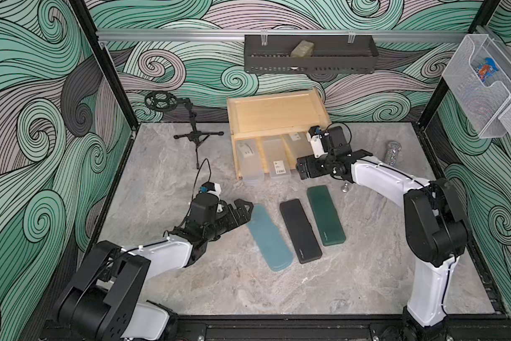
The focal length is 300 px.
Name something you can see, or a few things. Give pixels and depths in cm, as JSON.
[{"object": "black pencil case", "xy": [307, 247], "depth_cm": 89.1}, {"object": "dark green pencil case", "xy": [330, 225], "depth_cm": 94.7}, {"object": "black base rail", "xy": [476, 337], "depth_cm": 76.1}, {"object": "beige block in tray", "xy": [304, 48], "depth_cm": 92.8}, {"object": "black mini tripod stand", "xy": [158, 100], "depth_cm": 95.0}, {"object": "blue red packet", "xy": [486, 70], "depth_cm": 85.2}]
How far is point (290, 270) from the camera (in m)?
0.86
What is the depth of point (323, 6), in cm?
92.0
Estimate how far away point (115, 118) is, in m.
1.16
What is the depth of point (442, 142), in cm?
115.7
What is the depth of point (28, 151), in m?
0.72
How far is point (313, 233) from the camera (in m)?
0.91
